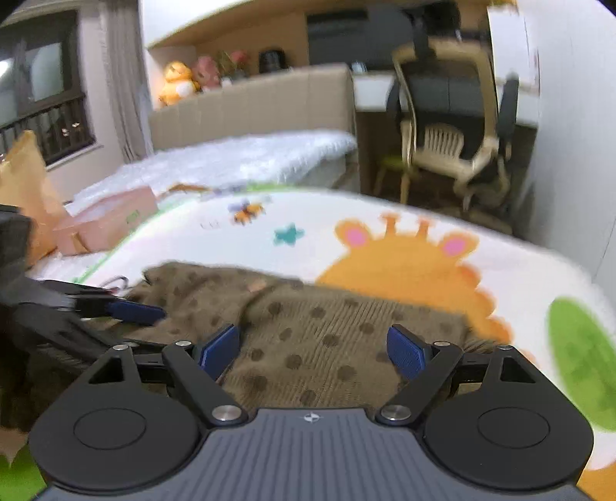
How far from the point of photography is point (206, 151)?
1.03 meters

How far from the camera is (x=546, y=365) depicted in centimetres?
16.5

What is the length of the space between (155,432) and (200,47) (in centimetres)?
259.1

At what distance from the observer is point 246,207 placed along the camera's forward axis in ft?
1.41

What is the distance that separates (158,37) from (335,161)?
1.75 meters

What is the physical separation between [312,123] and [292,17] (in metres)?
0.96

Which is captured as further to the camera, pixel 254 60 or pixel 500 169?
pixel 254 60

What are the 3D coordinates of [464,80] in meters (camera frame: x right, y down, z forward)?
(0.591, -0.714, 0.844)

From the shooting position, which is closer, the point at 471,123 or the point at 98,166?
the point at 471,123

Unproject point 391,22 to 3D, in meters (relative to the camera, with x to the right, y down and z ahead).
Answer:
(0.444, -1.349, 1.154)

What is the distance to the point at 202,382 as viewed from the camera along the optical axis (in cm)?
6.8

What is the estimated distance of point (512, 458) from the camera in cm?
3.5

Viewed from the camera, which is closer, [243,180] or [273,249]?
[273,249]

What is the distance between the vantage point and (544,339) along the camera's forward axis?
0.612 feet

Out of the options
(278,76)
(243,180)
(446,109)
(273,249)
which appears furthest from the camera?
(278,76)

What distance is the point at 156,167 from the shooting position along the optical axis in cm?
92.1

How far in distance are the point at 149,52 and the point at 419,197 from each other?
2145 millimetres

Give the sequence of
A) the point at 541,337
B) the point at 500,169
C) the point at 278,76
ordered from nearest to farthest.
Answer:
the point at 541,337 < the point at 500,169 < the point at 278,76

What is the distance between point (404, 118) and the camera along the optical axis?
1.13 meters

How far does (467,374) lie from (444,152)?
3.678 feet

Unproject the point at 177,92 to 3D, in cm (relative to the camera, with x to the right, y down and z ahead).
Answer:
(-94.2, -118.9, 158.9)

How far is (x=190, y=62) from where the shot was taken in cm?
172.8

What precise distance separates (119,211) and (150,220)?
122 mm
